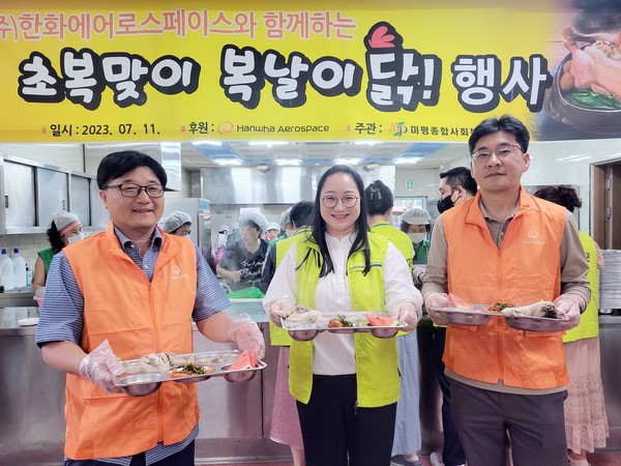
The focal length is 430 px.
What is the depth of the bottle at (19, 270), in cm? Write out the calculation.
Opposite edges: (17, 248), (21, 287)
True size ≈ 30.7 cm
Size in the image = sqrt((21 - 17)^2 + (287 - 248)^2) = 39 px
Distance from the camera = focal length * true size / size in the image = 430 * 30.7 / 39 = 338.5 cm
